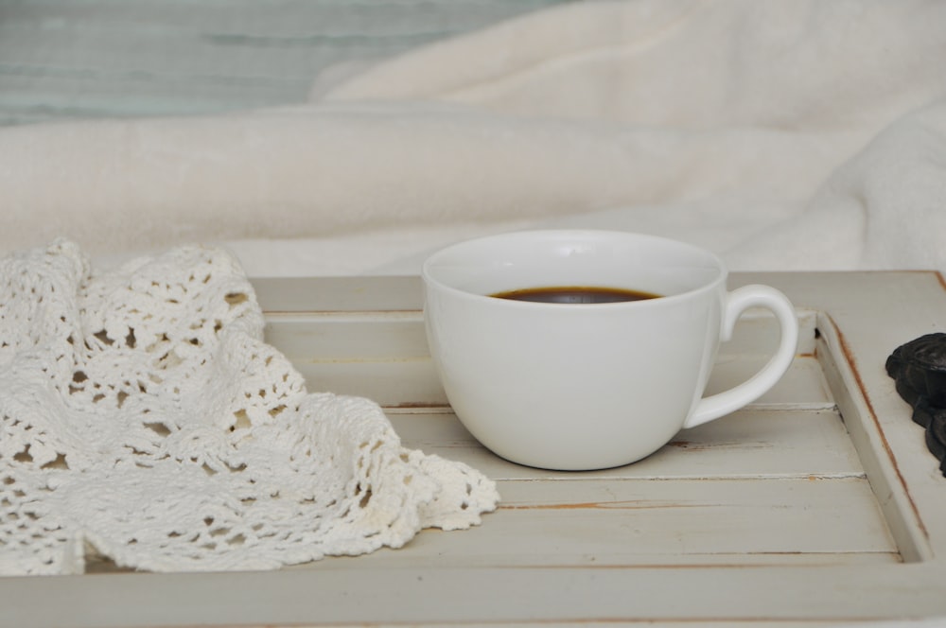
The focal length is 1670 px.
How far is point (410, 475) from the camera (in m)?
0.556
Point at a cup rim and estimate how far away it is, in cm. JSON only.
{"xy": [566, 235], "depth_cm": 64.7}
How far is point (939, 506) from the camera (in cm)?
54.1
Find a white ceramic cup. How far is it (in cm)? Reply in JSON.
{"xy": [586, 346], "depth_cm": 56.4}
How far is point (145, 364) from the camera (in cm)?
66.9
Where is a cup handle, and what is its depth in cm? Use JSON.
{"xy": [768, 370], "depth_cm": 60.5}
